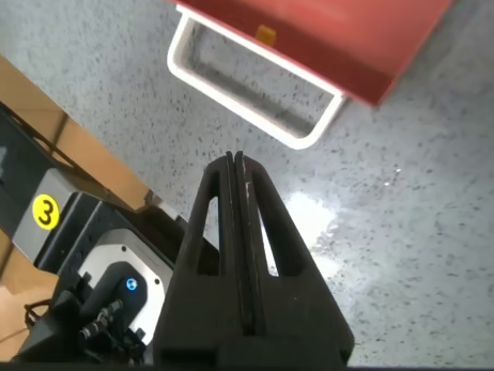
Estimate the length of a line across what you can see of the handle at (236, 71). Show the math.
Real size ≈ 14.8 cm
Endpoints: (174, 34), (327, 126)
Apparent size = √((327 - 174)² + (126 - 34)²) = 179 px
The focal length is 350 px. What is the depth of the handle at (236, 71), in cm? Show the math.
Distance from the camera = focal length · real size / apparent size = 350 · 14.8 / 179 = 28.9 cm
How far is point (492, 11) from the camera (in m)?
0.23
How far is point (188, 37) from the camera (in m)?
0.33
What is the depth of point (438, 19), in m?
0.23
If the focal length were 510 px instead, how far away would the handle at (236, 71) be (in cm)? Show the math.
Distance from the camera = focal length · real size / apparent size = 510 · 14.8 / 179 = 42.2 cm
